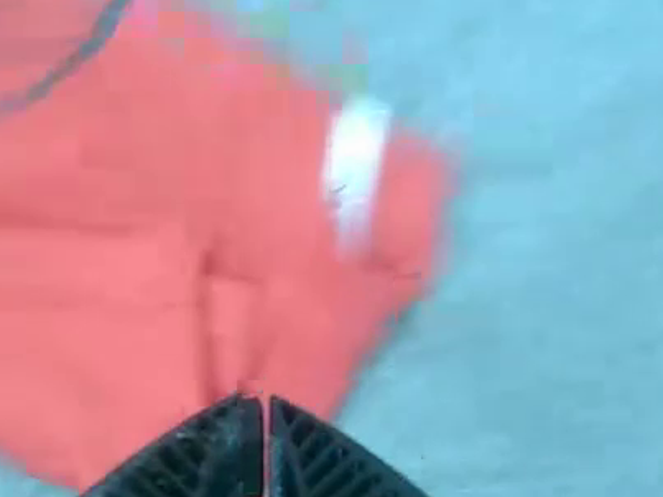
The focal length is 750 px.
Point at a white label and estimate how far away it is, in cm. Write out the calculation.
Location: (357, 171)
Edges: (337, 230), (367, 95)
Size in the image = √((367 - 337)² + (230 - 95)²) = 138 px
Actual size ≈ 4.2 cm
Distance from the camera = focal length · actual size / size in the image = 750 · 4.2 / 138 = 22.8 cm
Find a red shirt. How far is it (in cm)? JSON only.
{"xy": [104, 278], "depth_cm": 21.6}
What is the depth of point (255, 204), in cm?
22.4
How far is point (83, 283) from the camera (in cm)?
21.5
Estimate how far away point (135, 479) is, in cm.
10.8
